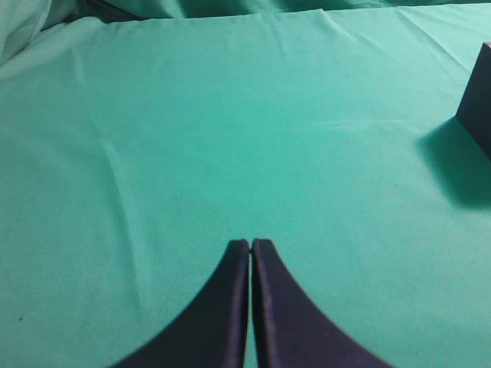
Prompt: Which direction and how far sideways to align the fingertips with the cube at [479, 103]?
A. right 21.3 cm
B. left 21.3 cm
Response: A

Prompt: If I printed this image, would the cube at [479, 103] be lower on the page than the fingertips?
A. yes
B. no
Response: B

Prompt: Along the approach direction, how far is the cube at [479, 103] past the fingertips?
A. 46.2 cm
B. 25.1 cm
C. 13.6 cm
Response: B

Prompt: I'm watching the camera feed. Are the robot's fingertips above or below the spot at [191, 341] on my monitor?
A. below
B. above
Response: B

